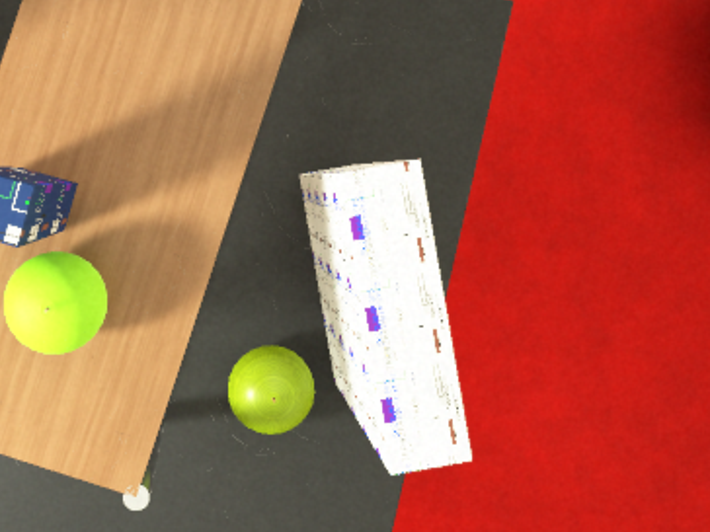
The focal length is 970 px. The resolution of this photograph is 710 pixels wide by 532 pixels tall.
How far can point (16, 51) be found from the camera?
2.205 feet

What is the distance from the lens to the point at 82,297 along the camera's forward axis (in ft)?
2.10

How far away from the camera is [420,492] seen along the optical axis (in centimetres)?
189.4

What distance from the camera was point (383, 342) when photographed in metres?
0.68

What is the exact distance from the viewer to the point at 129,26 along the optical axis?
68.2 centimetres

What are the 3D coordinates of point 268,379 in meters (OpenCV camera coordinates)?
(-0.080, 0.103, 0.903)

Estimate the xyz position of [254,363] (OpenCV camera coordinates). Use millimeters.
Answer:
(-94, 90, 912)

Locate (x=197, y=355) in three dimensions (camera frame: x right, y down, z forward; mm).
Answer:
(-155, 88, 964)

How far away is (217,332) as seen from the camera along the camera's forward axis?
0.96m

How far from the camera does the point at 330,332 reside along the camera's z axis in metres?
0.94

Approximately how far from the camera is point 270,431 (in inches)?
36.19

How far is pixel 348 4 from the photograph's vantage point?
3.131 feet
